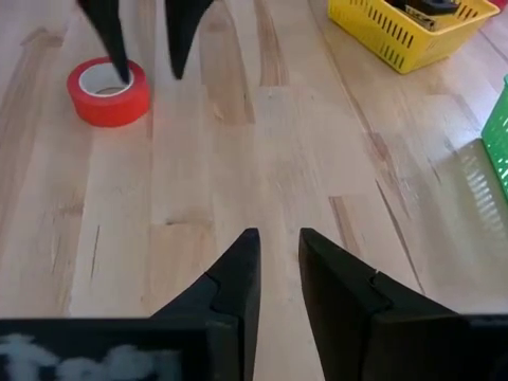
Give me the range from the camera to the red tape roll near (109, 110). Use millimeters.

272

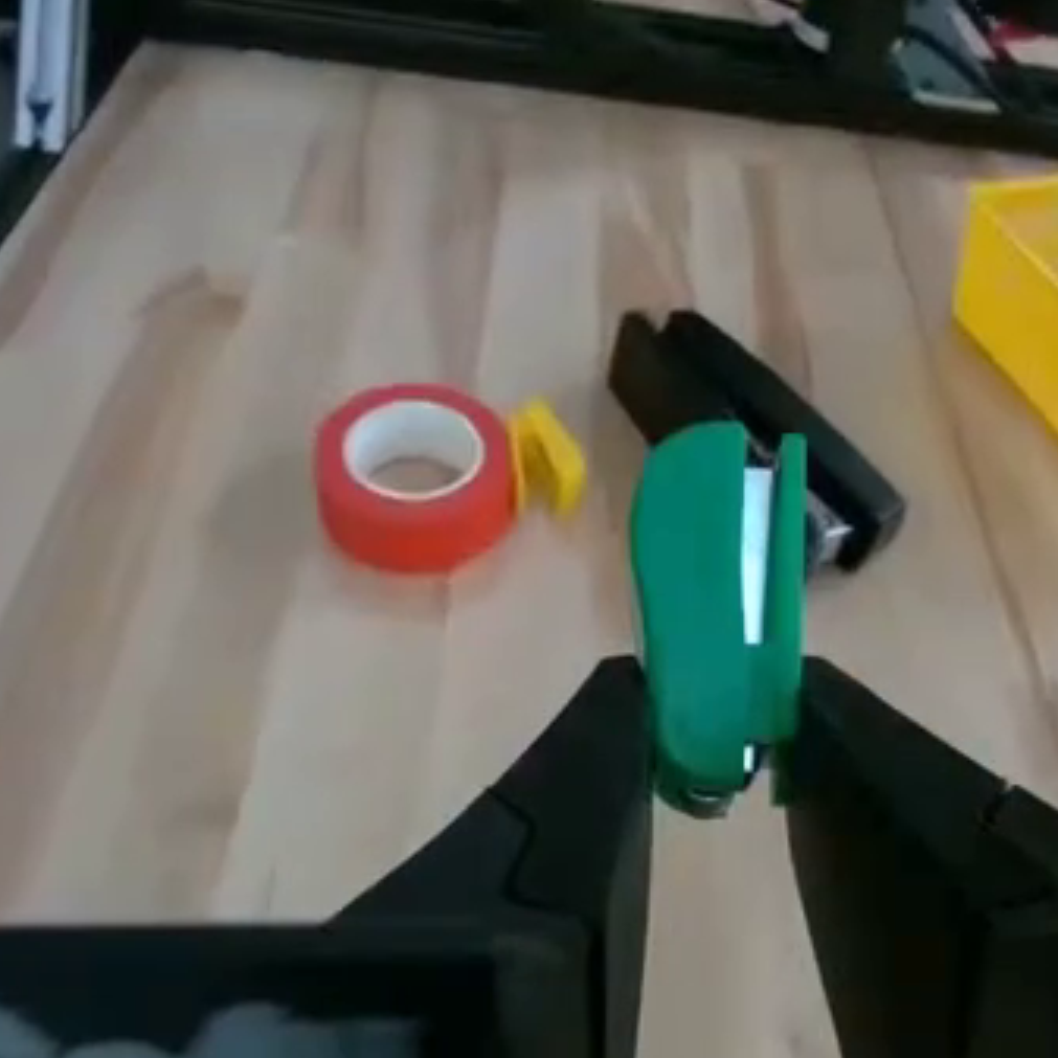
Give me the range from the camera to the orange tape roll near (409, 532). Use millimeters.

306

